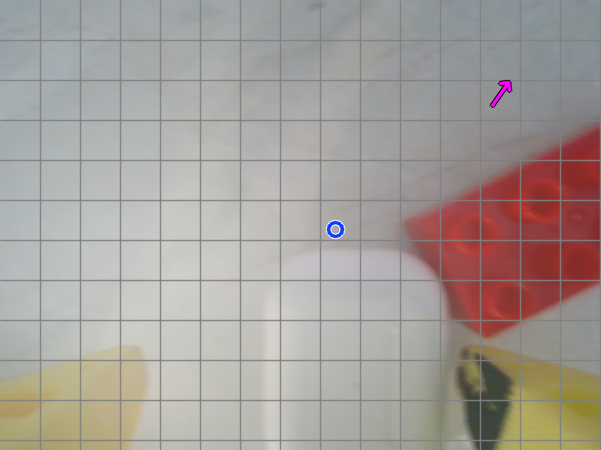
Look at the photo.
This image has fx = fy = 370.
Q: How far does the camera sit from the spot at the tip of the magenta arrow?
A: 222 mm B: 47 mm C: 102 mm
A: C: 102 mm
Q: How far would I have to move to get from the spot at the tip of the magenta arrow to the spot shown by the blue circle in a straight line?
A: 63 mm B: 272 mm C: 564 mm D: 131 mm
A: A: 63 mm
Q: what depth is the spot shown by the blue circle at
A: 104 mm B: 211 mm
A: A: 104 mm
